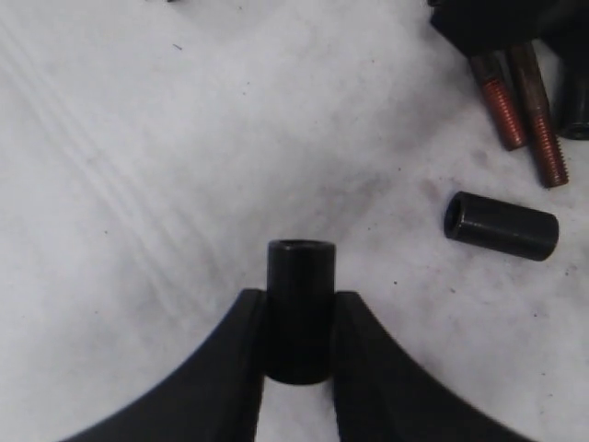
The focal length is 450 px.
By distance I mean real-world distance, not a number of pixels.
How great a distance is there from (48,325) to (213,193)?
0.235 feet

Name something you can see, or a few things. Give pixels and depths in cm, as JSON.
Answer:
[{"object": "white tabletop", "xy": [139, 184], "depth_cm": 16.5}]

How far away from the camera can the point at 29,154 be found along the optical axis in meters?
0.165

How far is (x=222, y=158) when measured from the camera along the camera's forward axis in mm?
166

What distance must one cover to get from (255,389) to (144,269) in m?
0.079

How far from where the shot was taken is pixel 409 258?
16.3 centimetres

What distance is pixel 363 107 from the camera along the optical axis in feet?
0.559

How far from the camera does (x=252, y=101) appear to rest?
0.557 feet

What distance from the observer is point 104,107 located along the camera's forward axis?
168mm

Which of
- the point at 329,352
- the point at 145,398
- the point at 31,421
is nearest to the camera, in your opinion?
the point at 145,398

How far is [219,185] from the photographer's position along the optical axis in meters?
0.165

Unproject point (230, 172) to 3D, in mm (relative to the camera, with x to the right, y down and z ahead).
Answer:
(-24, -10, 166)

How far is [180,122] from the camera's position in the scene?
0.168 metres

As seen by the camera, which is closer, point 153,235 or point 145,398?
point 145,398

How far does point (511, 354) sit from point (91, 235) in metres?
0.153

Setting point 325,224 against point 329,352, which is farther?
point 325,224

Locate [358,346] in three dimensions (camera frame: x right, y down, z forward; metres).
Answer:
(0.012, 0.028, 0.088)

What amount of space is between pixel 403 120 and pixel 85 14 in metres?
0.126
